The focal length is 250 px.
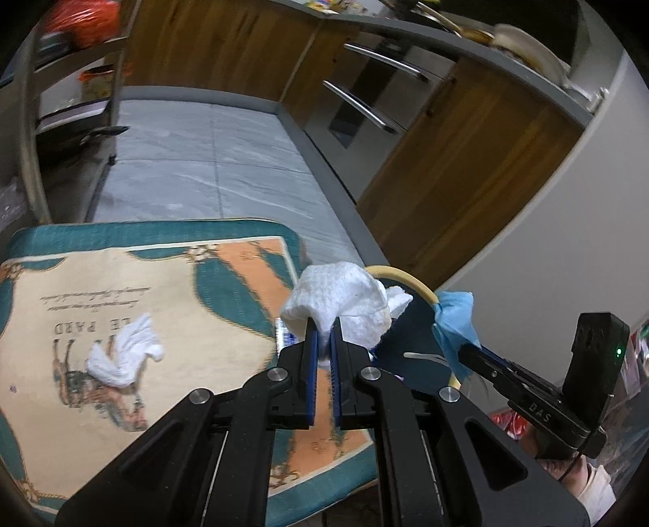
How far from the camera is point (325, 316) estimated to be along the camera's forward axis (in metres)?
0.118

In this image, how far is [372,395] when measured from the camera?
70 mm

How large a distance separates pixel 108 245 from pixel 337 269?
1.044 feet

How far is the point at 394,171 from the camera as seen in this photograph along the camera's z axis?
2.269 feet

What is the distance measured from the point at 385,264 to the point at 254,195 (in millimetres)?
496

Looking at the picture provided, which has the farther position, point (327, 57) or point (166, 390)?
point (327, 57)

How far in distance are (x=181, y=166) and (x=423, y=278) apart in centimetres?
87.6

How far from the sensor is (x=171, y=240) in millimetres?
301

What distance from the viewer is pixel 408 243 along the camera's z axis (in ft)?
2.198

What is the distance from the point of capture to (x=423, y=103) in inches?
22.17

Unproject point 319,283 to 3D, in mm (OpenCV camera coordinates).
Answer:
(-1, 9, 128)

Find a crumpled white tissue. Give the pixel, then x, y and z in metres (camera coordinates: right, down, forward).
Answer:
(340, 298), at (0.010, 0.016, 0.121)

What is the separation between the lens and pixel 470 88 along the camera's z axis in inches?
16.99

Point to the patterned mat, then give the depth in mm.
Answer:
(170,283), 268 mm

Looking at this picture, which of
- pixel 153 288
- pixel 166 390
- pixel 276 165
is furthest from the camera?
pixel 276 165

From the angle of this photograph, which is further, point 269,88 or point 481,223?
point 269,88

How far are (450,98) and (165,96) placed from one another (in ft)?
4.783

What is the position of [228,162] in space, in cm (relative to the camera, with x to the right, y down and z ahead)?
(-36.5, -40.6, 87.2)

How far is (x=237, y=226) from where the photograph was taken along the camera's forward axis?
36.7cm
